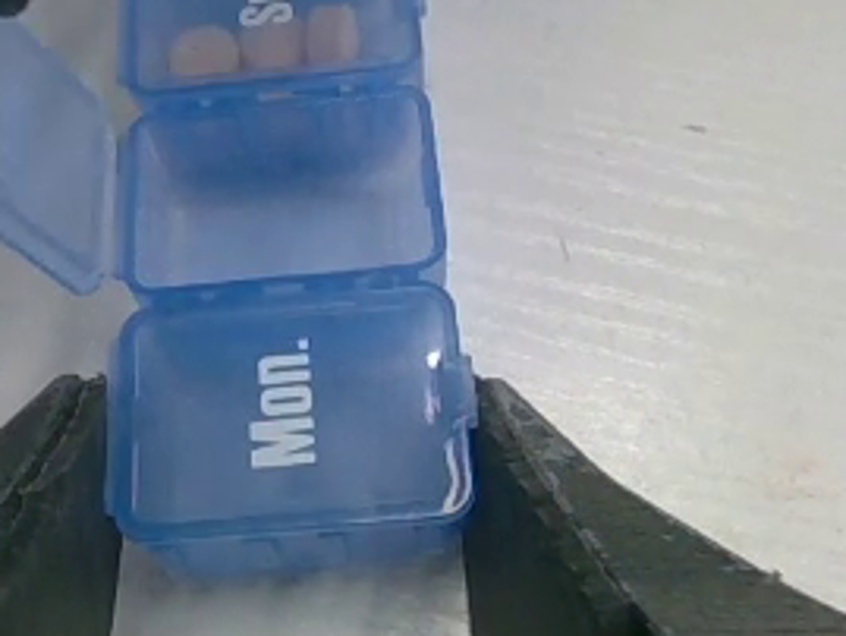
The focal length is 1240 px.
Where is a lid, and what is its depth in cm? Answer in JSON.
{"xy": [316, 407], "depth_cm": 13.3}
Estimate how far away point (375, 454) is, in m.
0.13
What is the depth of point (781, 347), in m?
0.15
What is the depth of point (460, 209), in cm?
16.9
